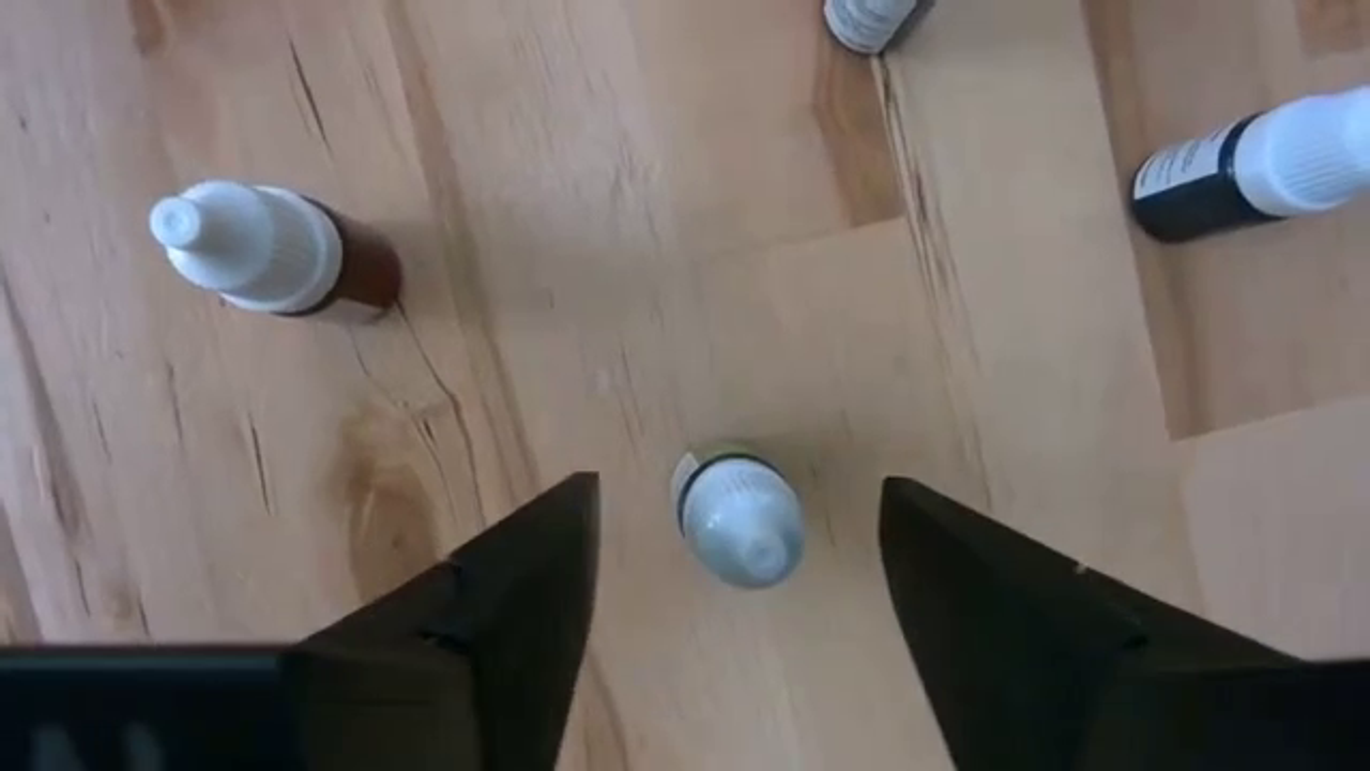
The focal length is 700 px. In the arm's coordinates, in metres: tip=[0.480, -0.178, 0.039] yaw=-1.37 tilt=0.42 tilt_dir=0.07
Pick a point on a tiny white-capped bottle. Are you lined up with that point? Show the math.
Tiny white-capped bottle: at (739, 512)
Where the gripper would land: (754, 511)
Offset right in the picture ≈ -0.005 m
Offset up in the picture ≈ 0.002 m
Picture right, in the arm's axes = (cos(yaw), sin(yaw)) = (cos(-1.37), sin(-1.37)) = (0.199, -0.980)
Picture up, in the arm's axes = (-sin(yaw), cos(yaw)) = (0.980, 0.199)
Move = offset right × picture right + offset up × picture up = -0.005 × (0.199, -0.980) + 0.002 × (0.980, 0.199) = (0.001, 0.005) m
Target = tip + move = (0.480, -0.178) + (0.001, 0.005) = (0.481, -0.173) m
Length of the move = √(0.001² + 0.005²) = 0.005 m
Lined up (within 0.02 m)? 0.005 < 0.02, so yes
